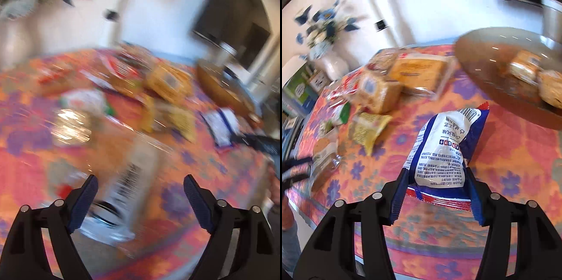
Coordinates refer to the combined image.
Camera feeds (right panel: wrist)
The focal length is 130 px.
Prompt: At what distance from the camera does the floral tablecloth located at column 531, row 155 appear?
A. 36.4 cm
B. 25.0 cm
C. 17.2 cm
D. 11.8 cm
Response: D. 11.8 cm

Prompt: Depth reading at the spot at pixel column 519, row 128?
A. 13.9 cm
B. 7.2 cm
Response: A. 13.9 cm

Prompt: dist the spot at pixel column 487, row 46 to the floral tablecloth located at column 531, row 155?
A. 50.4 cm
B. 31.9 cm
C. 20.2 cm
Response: C. 20.2 cm

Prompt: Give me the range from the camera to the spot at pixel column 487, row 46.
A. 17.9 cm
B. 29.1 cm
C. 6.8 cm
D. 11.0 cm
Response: A. 17.9 cm

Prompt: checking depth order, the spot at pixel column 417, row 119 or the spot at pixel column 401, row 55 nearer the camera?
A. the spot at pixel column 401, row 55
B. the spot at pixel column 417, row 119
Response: B. the spot at pixel column 417, row 119

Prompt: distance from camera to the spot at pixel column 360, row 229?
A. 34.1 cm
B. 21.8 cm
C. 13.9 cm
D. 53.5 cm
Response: C. 13.9 cm

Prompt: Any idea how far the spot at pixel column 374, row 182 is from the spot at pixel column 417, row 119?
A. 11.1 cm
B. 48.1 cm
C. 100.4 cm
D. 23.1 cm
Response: A. 11.1 cm

